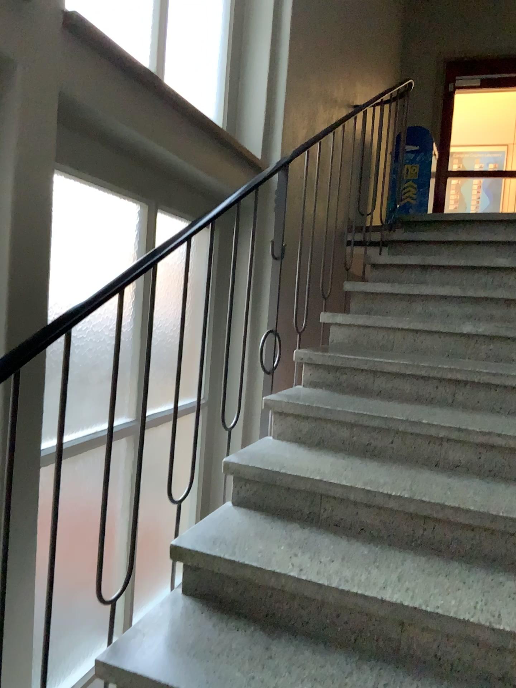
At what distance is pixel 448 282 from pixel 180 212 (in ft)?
4.63

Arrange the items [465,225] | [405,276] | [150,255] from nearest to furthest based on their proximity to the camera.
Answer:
[150,255]
[405,276]
[465,225]

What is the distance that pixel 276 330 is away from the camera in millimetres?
2410

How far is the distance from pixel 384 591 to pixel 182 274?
1020 mm

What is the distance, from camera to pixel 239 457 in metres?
1.94

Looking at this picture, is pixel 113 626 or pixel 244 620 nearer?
pixel 244 620

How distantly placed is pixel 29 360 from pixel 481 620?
116 centimetres

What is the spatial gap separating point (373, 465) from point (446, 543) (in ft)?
1.23

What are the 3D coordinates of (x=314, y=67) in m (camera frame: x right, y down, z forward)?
(0.32, -1.52, 3.22)

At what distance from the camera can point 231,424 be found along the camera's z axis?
79.4 inches

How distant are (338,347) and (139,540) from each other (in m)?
1.16

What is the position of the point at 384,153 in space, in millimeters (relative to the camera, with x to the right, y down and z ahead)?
(807, -1162, 3615)

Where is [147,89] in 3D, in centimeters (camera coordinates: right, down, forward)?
(-33, -76, 174)

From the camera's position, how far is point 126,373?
1.83 meters

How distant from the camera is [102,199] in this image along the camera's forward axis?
1.90m

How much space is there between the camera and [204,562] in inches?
62.2

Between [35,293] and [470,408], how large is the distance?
1.57 metres

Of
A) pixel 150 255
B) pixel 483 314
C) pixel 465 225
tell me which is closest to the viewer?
pixel 150 255

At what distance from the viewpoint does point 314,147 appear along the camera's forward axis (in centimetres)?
254

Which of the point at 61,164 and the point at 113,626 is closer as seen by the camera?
the point at 61,164

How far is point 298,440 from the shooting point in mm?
2117

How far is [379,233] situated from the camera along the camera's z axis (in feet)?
11.0

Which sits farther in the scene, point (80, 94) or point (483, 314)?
point (483, 314)
